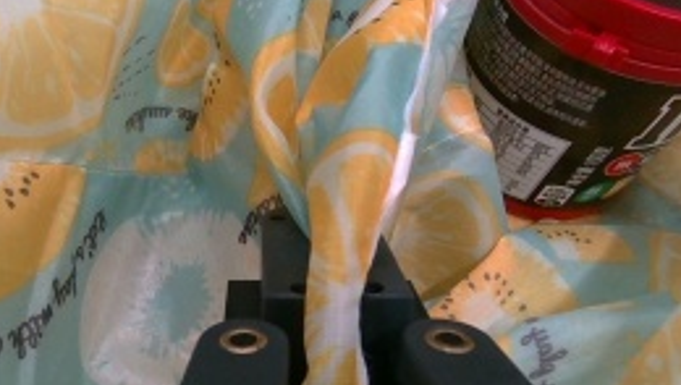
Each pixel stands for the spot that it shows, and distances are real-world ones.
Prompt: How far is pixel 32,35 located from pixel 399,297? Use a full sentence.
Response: The segment joining pixel 32,35 and pixel 399,297 has a length of 8.0 centimetres.

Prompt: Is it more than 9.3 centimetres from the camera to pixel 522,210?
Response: Yes

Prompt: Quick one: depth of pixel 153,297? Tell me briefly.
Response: The camera is separated from pixel 153,297 by 13.7 centimetres.

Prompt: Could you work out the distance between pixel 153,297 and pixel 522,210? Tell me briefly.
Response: The Euclidean distance from pixel 153,297 to pixel 522,210 measures 11.4 centimetres.

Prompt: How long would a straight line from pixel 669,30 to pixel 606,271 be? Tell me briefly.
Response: The estimated distance from pixel 606,271 to pixel 669,30 is 7.2 centimetres.

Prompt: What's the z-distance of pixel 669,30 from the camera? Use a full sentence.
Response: From the viewpoint of this photo, pixel 669,30 is 13.2 centimetres away.

